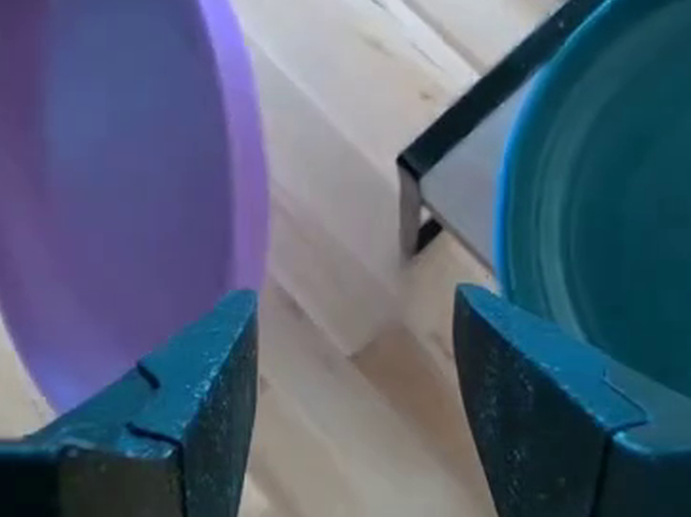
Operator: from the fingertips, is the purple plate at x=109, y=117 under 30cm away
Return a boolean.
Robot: true
